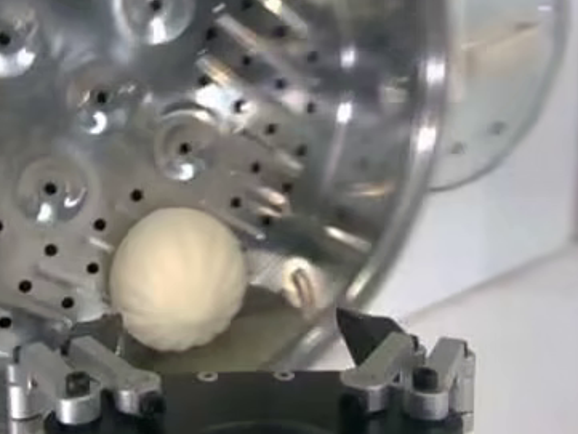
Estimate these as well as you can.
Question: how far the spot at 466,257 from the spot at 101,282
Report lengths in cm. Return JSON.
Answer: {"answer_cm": 47.3}

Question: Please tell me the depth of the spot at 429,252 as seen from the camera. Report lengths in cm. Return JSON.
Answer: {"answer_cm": 60.8}

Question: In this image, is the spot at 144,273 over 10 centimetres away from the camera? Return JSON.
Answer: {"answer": true}

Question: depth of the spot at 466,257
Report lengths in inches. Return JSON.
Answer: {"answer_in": 25.2}

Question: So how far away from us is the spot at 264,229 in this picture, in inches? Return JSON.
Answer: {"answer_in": 12.3}

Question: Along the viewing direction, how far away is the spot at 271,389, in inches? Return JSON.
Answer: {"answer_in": 6.1}

